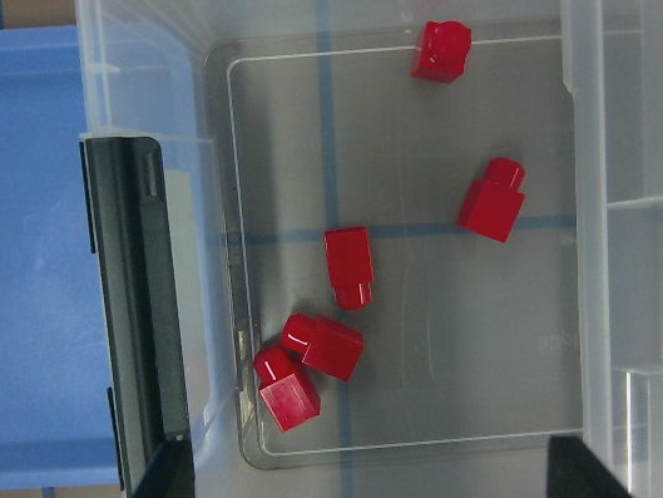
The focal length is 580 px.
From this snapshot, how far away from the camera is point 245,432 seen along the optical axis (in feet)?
1.501

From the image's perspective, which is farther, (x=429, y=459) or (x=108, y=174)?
(x=429, y=459)

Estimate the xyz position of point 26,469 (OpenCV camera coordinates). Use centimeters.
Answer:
(-23.3, 16.9, 44.1)

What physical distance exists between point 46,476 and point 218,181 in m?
0.260

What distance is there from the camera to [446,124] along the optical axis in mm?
432

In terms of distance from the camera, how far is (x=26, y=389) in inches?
17.75

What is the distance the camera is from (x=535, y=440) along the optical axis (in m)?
0.465

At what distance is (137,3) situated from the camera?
299 millimetres

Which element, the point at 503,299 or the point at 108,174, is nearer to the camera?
the point at 108,174

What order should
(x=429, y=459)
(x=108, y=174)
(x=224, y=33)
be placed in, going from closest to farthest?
1. (x=108, y=174)
2. (x=224, y=33)
3. (x=429, y=459)

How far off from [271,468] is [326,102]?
0.287 m

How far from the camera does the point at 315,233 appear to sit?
0.439m

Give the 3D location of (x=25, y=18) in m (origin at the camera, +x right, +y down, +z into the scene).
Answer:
(-0.224, -0.169, 0.419)

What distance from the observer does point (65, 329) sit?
446 millimetres

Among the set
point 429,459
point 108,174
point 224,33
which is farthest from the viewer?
point 429,459

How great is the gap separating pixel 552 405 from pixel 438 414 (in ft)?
0.296

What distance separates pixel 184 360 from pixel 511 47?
31.9 cm

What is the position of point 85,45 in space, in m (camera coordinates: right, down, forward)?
(-0.112, -0.092, 0.261)

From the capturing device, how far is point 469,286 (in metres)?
0.447

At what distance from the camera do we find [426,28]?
0.387 m

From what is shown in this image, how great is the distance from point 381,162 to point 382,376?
16.6cm

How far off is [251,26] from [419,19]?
120 millimetres
